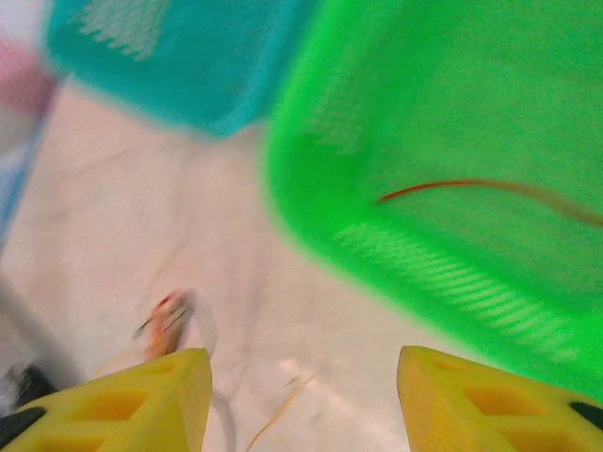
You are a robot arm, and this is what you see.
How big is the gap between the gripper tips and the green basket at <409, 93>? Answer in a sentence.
Distance from the claw tips to the green basket at <409, 93> is estimated at 25.1 cm.
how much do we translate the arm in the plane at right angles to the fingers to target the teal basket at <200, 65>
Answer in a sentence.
To center the teal basket at <200, 65> on the tool axis, the gripper moves 10.5 cm left and 5.4 cm up.
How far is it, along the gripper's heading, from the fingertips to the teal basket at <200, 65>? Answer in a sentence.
The teal basket at <200, 65> lies ahead of the gripper tips, along the gripper axis, by 35.2 cm.
